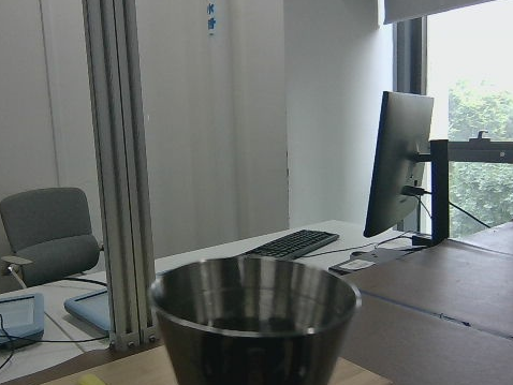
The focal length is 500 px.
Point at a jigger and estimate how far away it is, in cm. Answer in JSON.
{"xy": [239, 340], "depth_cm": 9.6}
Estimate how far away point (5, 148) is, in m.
2.38
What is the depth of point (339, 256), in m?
1.42
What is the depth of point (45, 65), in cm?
245.6
